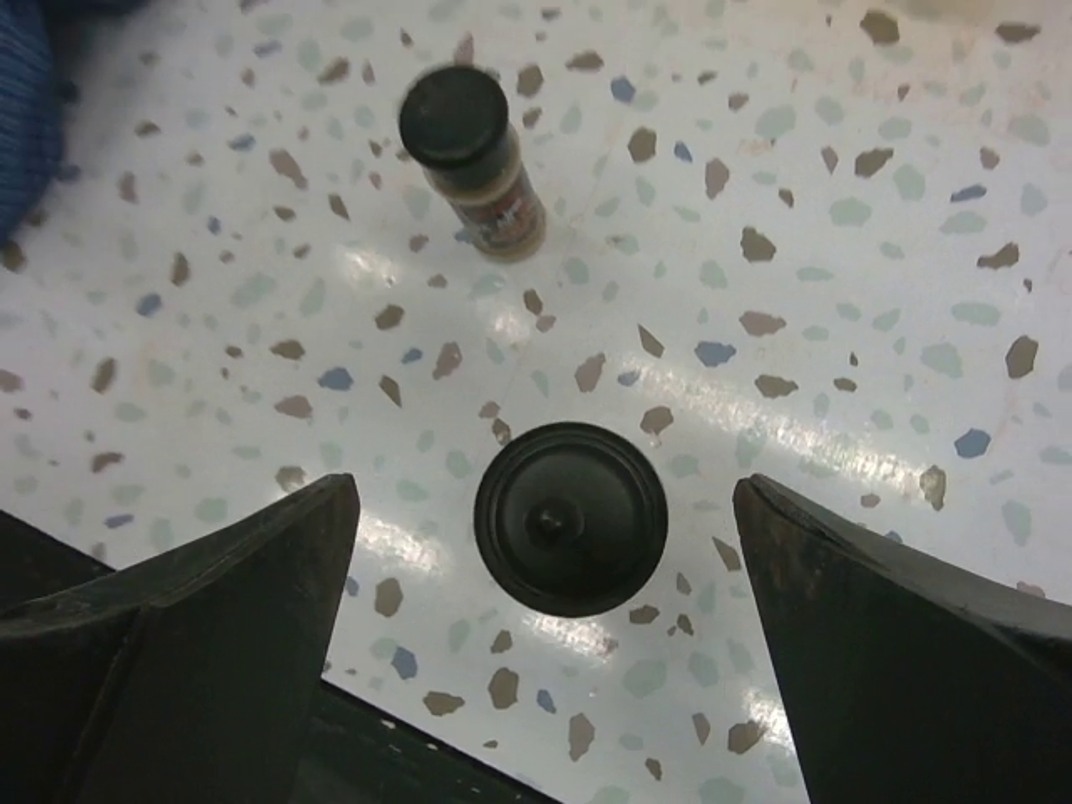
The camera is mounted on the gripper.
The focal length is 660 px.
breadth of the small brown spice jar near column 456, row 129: 3.6 cm
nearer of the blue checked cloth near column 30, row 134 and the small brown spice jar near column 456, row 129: The small brown spice jar
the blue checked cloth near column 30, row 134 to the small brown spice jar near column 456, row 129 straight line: 27.9 cm
